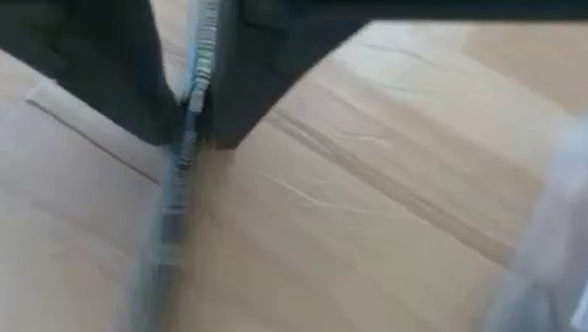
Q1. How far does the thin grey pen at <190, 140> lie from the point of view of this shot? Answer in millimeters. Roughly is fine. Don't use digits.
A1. Ninety-one millimetres

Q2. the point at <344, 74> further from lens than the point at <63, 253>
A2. Yes

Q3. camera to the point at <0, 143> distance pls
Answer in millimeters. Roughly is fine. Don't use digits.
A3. Eighty-one millimetres

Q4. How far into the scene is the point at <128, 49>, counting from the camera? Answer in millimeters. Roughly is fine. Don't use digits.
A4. Seventy-five millimetres

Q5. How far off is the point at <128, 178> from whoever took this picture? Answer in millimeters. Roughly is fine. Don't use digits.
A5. Eighty-two millimetres

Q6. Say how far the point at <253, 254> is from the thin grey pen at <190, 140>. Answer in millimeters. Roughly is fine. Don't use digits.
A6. Twenty-six millimetres

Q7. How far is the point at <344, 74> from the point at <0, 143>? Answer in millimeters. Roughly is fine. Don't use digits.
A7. Sixty-eight millimetres

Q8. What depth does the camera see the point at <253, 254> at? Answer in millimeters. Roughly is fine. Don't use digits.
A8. Seventy-nine millimetres

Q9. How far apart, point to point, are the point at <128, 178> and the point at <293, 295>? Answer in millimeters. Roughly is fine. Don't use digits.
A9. Thirty-four millimetres

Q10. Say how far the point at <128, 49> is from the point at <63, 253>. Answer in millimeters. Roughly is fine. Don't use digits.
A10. Thirty-three millimetres

